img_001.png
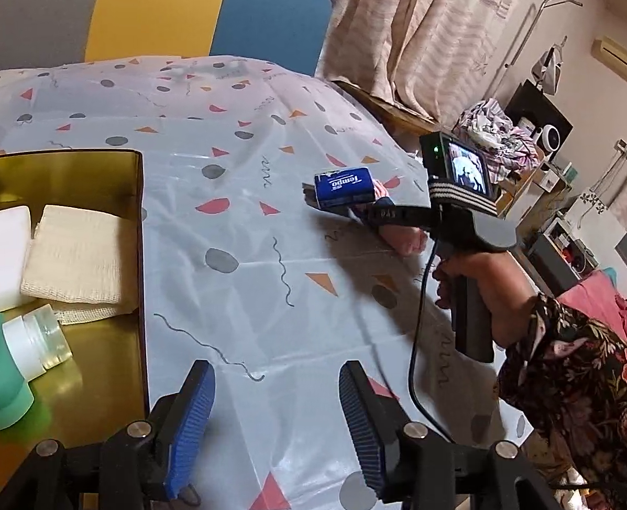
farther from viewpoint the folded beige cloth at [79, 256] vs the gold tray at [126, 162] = the gold tray
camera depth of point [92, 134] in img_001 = 33.3 centimeters
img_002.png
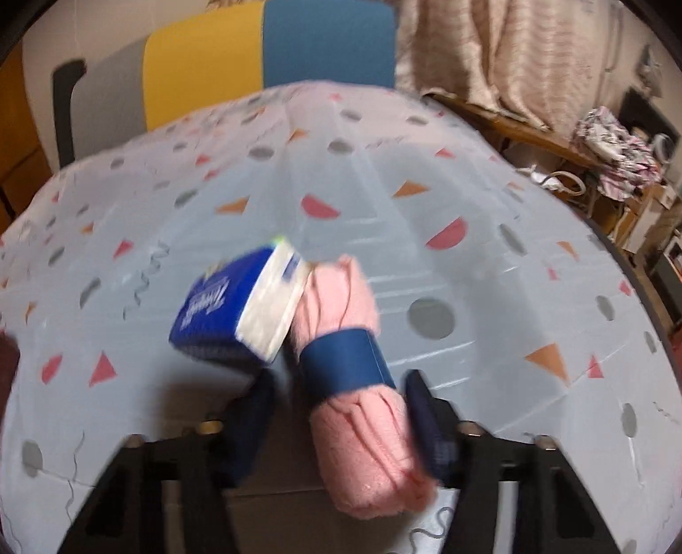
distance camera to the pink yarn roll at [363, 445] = 8.0 centimeters
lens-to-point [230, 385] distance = 13.0 centimeters
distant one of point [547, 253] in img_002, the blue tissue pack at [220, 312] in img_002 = point [547, 253] in img_002
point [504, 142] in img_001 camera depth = 145.4 centimeters
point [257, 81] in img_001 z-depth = 63.5 centimeters
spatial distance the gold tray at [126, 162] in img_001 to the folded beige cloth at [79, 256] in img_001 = 11.0 centimeters
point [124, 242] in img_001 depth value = 21.0 centimeters
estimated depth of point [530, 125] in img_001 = 180.2 centimeters
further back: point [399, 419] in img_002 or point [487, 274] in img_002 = point [487, 274] in img_002
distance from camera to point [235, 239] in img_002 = 20.2 centimeters
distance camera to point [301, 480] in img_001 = 15.8 centimeters
